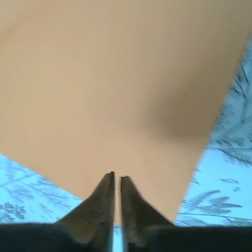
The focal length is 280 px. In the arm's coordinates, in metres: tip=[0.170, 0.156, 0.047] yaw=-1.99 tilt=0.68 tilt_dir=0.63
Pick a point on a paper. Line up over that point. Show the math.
Paper: pixel (91, 69)
Where the gripper would land: (152, 150)
Gap right in the image: about -0.046 m
Gap up in the image: about 0.044 m
Image right, in the arm's axes = (cos(yaw), sin(yaw)) = (cos(-1.99), sin(-1.99)) = (-0.407, -0.913)
Image up, in the arm's axes = (-sin(yaw), cos(yaw)) = (0.913, -0.407)
Move = gap right * image right + gap up * image up = -0.046 * (-0.407, -0.913) + 0.044 * (0.913, -0.407) = (0.059, 0.024) m
New position = tip + move = (0.170, 0.156) + (0.059, 0.024) = (0.229, 0.180) m
Distance to move = sqrt(0.059^2 + 0.024^2) = 0.064 m
Lined up already (within 0.02 m)? 0.064 >= 0.02, so no
